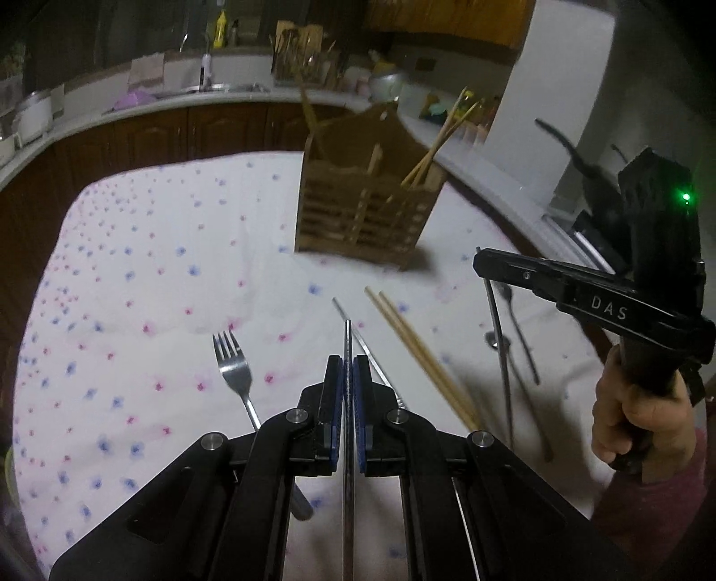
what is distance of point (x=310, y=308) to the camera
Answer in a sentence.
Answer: Point (x=310, y=308) lies at roughly 0.27 meters from the camera.
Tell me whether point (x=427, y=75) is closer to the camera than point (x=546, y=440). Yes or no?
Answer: no
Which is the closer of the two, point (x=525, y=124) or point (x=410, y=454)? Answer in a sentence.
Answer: The nearer to the camera, of point (x=525, y=124) and point (x=410, y=454), is point (x=410, y=454).
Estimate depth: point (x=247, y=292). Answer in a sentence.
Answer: The photo places point (x=247, y=292) at a depth of 0.27 meters.
